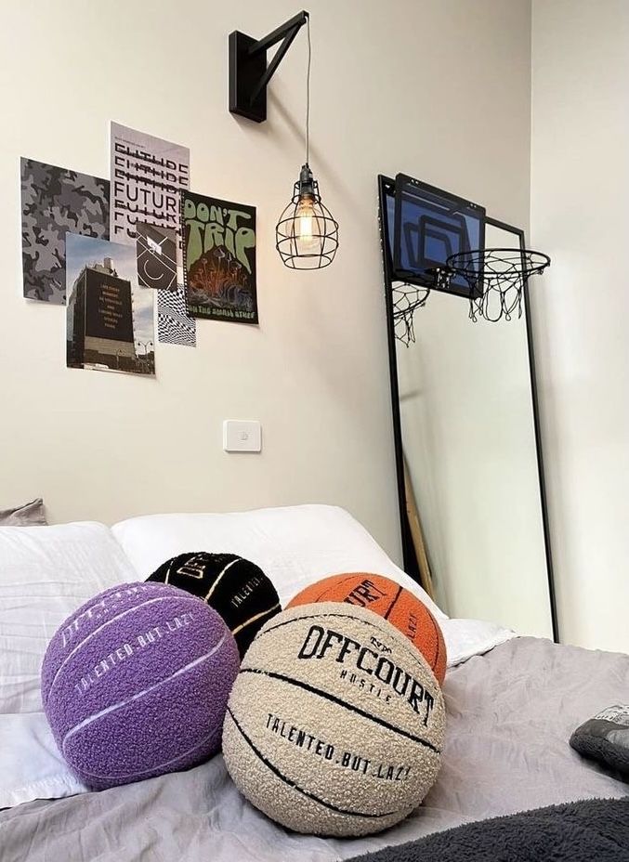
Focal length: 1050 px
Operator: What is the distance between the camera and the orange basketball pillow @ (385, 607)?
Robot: Its depth is about 170 centimeters.
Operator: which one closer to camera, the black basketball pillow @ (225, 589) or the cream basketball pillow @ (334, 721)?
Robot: The cream basketball pillow is closest.
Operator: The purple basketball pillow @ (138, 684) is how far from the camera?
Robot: It's 140 centimeters away.
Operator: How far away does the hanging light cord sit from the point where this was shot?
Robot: Roughly 274 centimeters from the viewpoint.
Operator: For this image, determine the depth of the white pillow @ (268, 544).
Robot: Its depth is about 215 centimeters.
